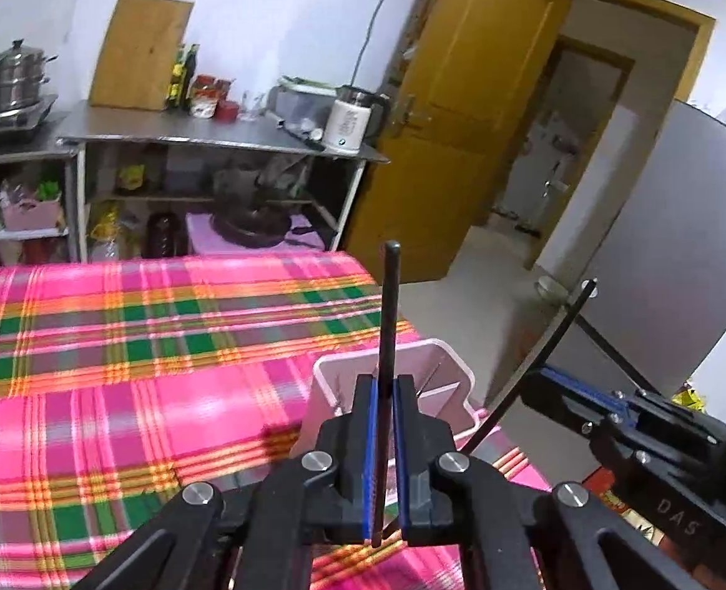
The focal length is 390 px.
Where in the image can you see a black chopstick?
(390, 312)

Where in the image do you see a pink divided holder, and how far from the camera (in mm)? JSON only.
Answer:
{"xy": [457, 371], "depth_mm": 370}

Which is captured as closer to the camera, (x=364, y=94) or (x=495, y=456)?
(x=495, y=456)

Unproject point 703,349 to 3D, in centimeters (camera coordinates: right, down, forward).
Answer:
(93.8, 16.0, 74.5)

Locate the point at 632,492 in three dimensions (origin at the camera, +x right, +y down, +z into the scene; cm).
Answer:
(9.8, 7.4, 10.2)

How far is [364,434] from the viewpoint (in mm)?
90

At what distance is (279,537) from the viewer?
0.058m

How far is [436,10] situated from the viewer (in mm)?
1169

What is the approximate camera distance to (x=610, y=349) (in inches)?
39.45

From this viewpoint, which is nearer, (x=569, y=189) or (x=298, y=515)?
(x=298, y=515)

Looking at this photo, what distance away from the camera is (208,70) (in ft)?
4.122

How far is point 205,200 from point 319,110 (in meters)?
0.577

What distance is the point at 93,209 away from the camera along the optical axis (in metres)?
1.197

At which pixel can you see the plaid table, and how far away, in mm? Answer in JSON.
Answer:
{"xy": [79, 386], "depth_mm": 337}

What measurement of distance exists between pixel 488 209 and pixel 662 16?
2.469 m

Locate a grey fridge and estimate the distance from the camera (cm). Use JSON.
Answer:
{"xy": [691, 250], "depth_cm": 76.0}

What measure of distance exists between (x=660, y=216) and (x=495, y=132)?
1.137m

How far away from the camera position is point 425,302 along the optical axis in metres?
2.097

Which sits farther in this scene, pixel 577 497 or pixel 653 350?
pixel 653 350

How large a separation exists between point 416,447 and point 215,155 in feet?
5.155

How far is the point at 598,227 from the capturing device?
2.515 meters
